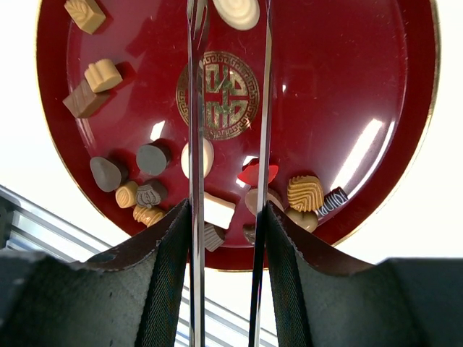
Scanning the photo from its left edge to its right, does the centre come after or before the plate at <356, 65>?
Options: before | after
before
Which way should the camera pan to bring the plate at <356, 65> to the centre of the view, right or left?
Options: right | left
right
